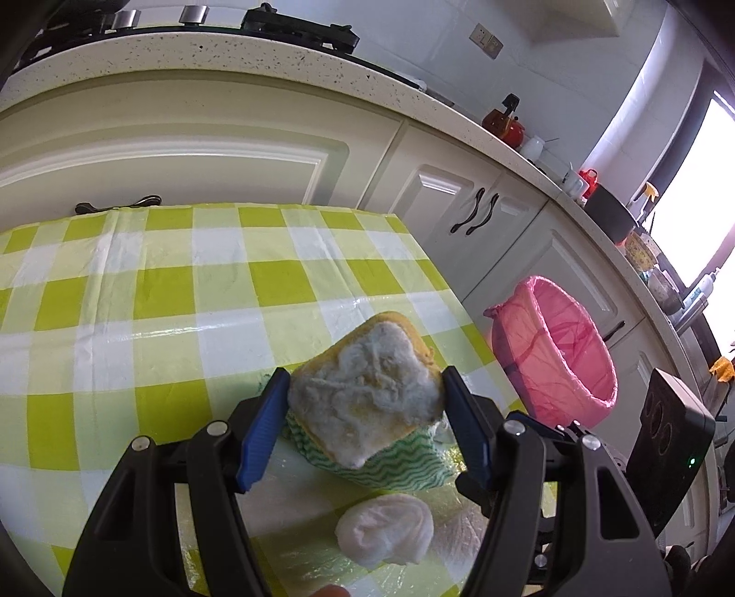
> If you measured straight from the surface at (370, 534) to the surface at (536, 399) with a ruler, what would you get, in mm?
272
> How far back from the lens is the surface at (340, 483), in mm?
168
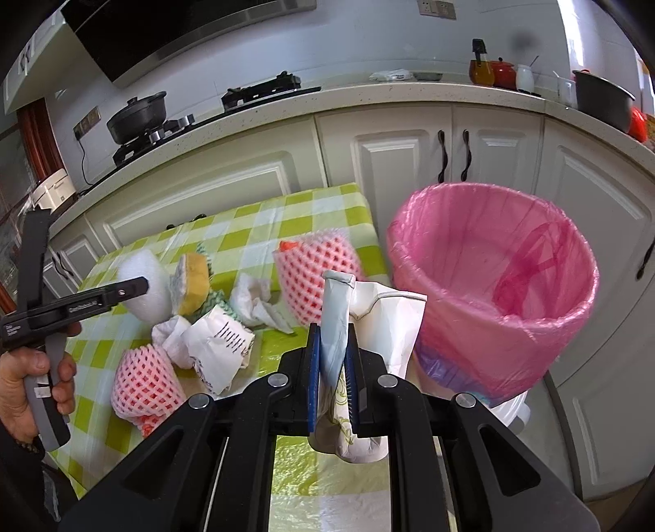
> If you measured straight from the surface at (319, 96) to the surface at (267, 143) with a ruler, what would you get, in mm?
146
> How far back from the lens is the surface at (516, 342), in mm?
138
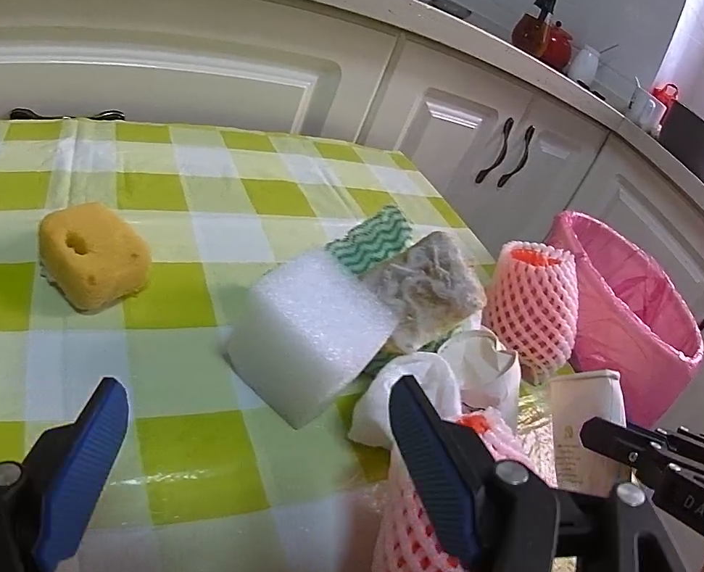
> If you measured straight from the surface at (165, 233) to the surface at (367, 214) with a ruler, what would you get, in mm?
201
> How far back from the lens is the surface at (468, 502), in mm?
77
